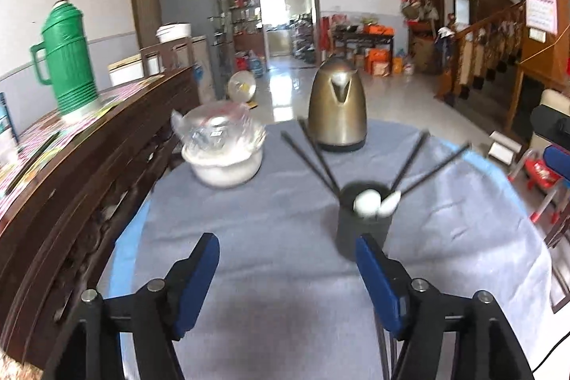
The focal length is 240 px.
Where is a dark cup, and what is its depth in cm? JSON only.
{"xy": [359, 225], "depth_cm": 28.5}
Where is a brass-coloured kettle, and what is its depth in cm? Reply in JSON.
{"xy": [338, 108], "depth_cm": 52.5}
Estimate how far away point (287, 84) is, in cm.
334.9
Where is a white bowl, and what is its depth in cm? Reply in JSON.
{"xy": [225, 166], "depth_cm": 45.2}
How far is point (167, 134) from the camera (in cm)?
66.0
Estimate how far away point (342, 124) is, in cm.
54.2
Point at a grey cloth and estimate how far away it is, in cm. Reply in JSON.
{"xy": [270, 318], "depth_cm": 27.1}
